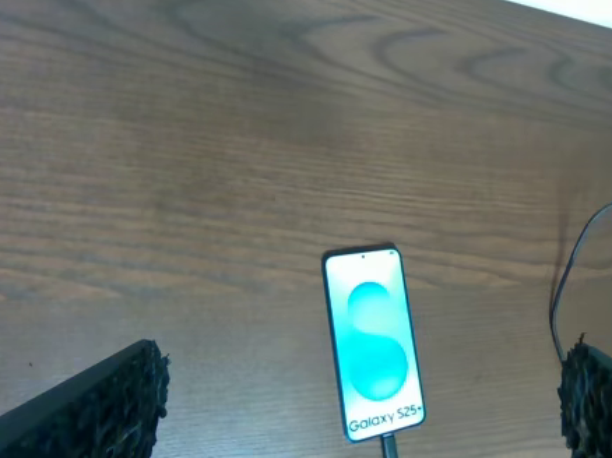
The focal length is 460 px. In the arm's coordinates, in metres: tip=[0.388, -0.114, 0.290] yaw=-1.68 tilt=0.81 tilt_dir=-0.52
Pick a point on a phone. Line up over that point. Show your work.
Phone: at (369, 313)
Spot straight below the gripper: (217, 340)
Gap right in the picture ≈ 0.126 m
Gap up in the picture ≈ 0.024 m
Picture right, in the arm's axes = (cos(yaw), sin(yaw)) = (cos(-1.68), sin(-1.68)) = (-0.109, -0.994)
Picture up, in the arm's axes = (-sin(yaw), cos(yaw)) = (0.994, -0.109)
Move = gap right * picture right + gap up * picture up = 0.126 * (-0.109, -0.994) + 0.024 * (0.994, -0.109) = (0.010, -0.128) m
Target = tip + move = (0.388, -0.114) + (0.010, -0.128) = (0.398, -0.242) m
Length of the move = sqrt(0.010^2 + (-0.128)^2) = 0.128 m
Lined up already (within 0.02 m)? 0.128 >= 0.02, so no
